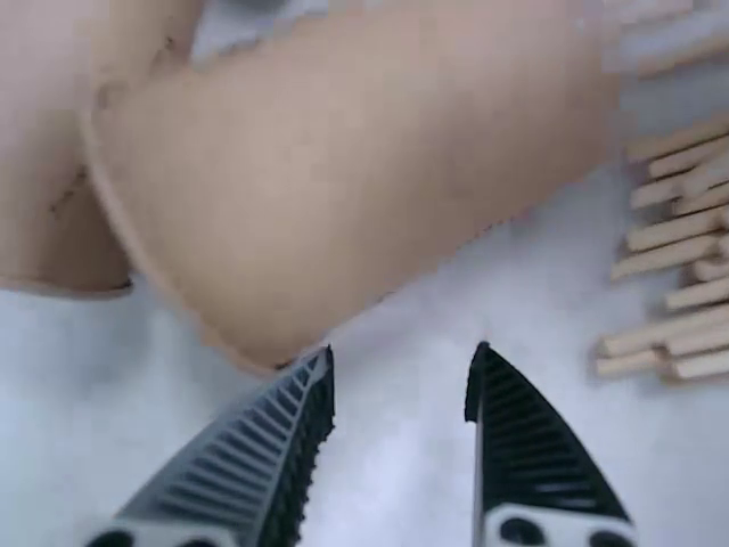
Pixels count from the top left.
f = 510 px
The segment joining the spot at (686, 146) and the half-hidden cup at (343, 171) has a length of 91 mm.
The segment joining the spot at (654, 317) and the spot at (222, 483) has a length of 109 mm.
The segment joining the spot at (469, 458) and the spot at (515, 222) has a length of 66 mm.
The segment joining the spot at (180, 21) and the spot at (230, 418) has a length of 98 mm.
